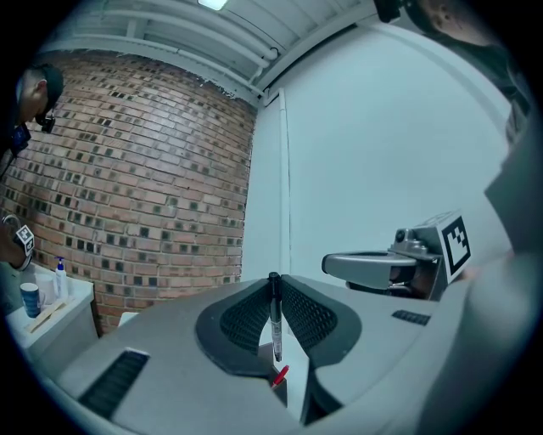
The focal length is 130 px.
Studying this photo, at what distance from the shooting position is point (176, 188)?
61.8cm

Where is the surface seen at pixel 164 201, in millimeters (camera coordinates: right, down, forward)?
(-580, -84, 564)

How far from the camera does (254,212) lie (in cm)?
81.4

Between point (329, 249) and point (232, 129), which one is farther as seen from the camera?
point (232, 129)

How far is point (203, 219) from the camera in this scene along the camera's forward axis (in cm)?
70.2

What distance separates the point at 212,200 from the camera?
0.758 metres

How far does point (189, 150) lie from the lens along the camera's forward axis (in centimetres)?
68.2

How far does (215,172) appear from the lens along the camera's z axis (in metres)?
0.797

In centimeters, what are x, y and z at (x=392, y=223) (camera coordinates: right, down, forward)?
(35.5, 1.9, 29.8)

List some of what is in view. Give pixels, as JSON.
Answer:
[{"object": "black pen", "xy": [276, 327]}, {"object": "holder", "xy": [277, 388]}]

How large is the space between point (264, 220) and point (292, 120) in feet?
2.242

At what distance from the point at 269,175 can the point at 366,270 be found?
751 millimetres

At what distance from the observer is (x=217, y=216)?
769 millimetres

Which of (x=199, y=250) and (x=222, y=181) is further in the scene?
(x=222, y=181)

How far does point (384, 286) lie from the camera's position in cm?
8.6

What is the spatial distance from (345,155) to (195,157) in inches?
33.07

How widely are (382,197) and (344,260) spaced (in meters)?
0.356

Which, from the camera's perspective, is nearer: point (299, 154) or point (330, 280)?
point (330, 280)
